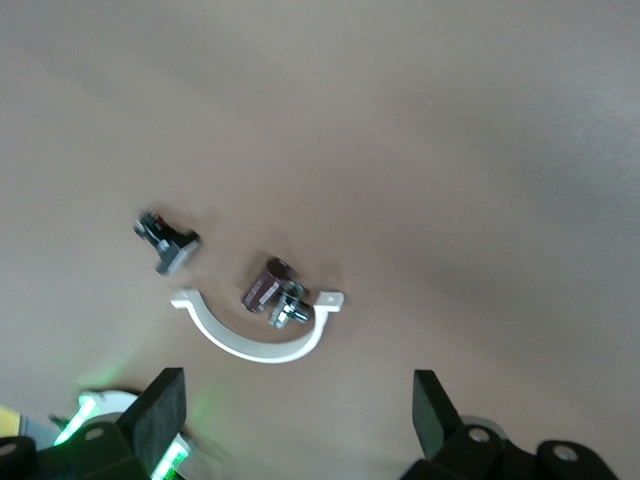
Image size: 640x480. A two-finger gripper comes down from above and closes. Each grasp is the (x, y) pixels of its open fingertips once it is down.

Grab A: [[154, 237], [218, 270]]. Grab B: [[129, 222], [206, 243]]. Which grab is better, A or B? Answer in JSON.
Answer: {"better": "B", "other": "finger_hits_object"}

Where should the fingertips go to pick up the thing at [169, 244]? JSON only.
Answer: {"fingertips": [[137, 212], [196, 255]]}

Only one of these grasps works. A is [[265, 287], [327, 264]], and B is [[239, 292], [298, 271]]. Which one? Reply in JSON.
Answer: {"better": "B", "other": "finger_hits_object"}

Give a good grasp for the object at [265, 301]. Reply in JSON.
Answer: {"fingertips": [[254, 265], [293, 323]]}

